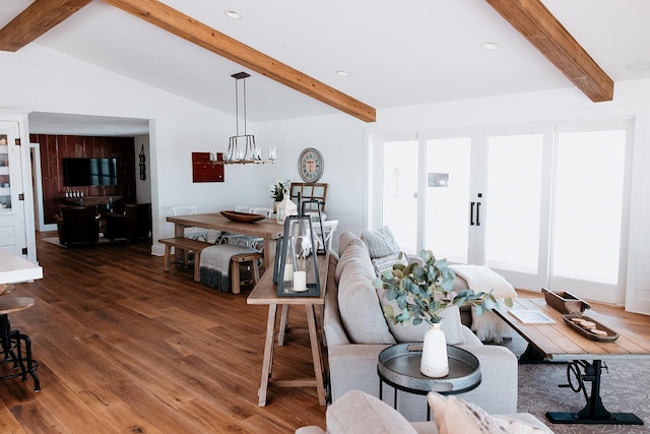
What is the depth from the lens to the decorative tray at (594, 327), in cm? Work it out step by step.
Opposite edges: (564, 315), (614, 341)
Actual span parallel to the image plane ≈ 34.4 cm
Span in the image = √((614 − 564)² + (341 − 315)²) = 56 px
Focal length ≈ 490 px
Distance = focal length × actual span / span in the image = 490 × 34.4 / 56 = 301.0 cm
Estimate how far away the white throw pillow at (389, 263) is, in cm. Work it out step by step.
Opposite edges: (373, 268), (407, 256)
Actual span parallel to the image plane ≈ 35.3 cm
Span in the image = √((407 − 373)² + (268 − 256)²) = 36 px
Distance = focal length × actual span / span in the image = 490 × 35.3 / 36 = 480.5 cm
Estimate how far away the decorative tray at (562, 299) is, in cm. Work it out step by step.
Opposite edges: (541, 288), (585, 310)
Actual span parallel to the image plane ≈ 34.6 cm
Span in the image = √((585 − 541)² + (310 − 288)²) = 49 px
Distance = focal length × actual span / span in the image = 490 × 34.6 / 49 = 346.0 cm
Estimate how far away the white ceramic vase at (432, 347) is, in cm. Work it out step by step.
Opposite edges: (434, 323), (434, 378)
Actual span parallel to the image plane ≈ 22.0 cm
Span in the image = 378 − 323 = 55 px
Distance = focal length × actual span / span in the image = 490 × 22.0 / 55 = 196.0 cm
